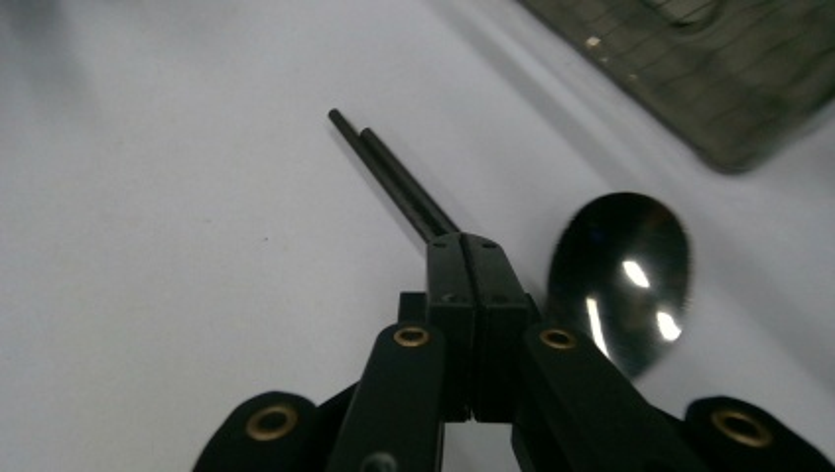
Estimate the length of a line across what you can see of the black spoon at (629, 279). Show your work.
Real size ≈ 3.7 cm
Edges: (566, 231), (683, 320)
Size in the image = sqrt((683 - 566)^2 + (320 - 231)^2) = 147 px
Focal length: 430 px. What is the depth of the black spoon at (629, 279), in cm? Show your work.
Distance from the camera = focal length * real size / size in the image = 430 * 3.7 / 147 = 10.8 cm
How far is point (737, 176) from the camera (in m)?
0.13
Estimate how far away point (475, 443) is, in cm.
10.2
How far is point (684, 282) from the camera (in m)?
0.11
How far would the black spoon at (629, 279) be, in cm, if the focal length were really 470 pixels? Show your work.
Distance from the camera = focal length * real size / size in the image = 470 * 3.7 / 147 = 11.8 cm
